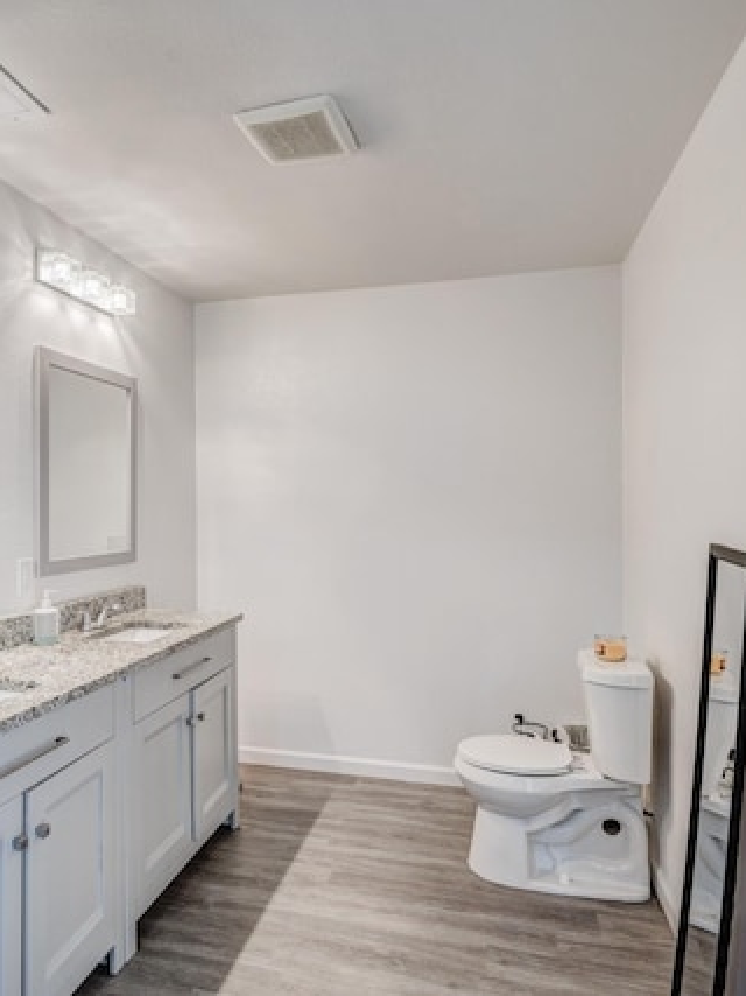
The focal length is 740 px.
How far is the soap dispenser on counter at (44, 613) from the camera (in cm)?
241.0
